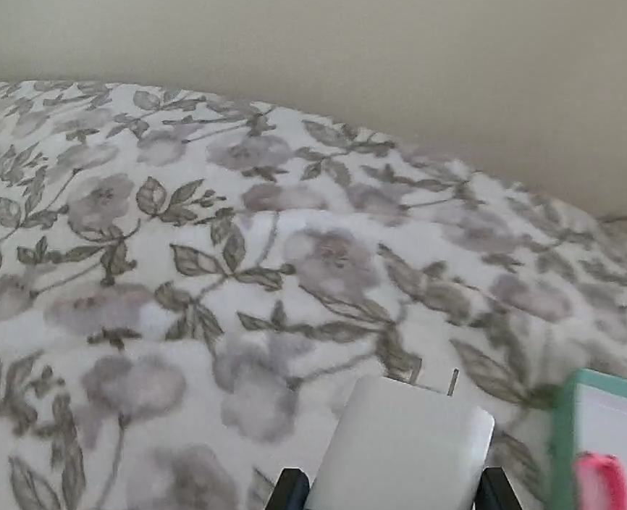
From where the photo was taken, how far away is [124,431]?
22.0cm

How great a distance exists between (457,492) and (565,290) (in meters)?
0.292

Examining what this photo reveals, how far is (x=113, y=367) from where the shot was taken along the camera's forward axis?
246mm

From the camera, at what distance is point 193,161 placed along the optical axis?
385 millimetres

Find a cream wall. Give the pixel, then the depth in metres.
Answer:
(391, 50), 0.412 metres

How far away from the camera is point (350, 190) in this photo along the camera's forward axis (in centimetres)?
37.2

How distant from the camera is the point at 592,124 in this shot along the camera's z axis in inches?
14.86

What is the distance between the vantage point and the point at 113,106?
454 millimetres

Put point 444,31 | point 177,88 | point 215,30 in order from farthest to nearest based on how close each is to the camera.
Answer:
1. point 177,88
2. point 215,30
3. point 444,31

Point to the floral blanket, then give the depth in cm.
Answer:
(101,318), 26.6 cm

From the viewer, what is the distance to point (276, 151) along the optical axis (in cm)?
40.1

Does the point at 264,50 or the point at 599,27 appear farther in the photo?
the point at 264,50

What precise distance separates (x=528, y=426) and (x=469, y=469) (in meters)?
0.184

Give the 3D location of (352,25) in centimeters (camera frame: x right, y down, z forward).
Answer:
(2.9, -23.4, 40.8)

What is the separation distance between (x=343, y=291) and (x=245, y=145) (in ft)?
0.612

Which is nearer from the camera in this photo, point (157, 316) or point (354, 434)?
point (354, 434)

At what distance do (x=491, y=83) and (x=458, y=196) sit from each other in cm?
13.0

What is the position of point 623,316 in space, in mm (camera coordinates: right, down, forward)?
(264, 40, 313)

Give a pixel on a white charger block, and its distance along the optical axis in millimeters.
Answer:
(405,466), 94 millimeters

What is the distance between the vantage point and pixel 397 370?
0.260 metres
